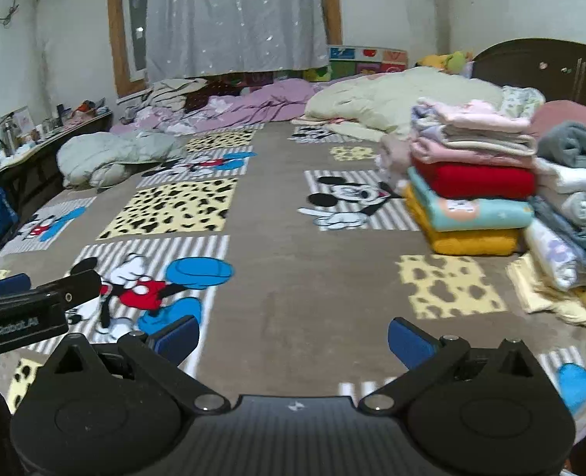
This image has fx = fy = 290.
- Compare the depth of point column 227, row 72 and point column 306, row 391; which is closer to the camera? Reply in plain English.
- Point column 306, row 391 sits closer.
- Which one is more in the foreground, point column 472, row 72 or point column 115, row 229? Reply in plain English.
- I'd say point column 115, row 229.
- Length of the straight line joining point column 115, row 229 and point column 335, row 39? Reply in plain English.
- Approximately 1.67 meters.
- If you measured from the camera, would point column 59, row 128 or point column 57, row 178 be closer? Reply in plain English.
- That's point column 59, row 128.
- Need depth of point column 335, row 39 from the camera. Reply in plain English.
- Approximately 1.49 meters.
